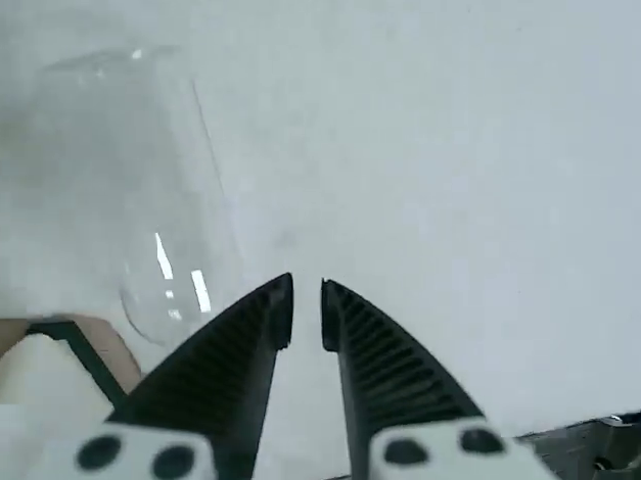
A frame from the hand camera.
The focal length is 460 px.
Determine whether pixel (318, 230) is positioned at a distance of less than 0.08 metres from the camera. No
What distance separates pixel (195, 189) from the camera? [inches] 6.8 inches
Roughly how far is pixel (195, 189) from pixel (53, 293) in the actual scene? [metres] 0.062 metres
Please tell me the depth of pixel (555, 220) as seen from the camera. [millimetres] 233 millimetres
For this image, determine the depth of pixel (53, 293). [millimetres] 166 millimetres
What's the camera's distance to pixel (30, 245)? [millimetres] 160 millimetres
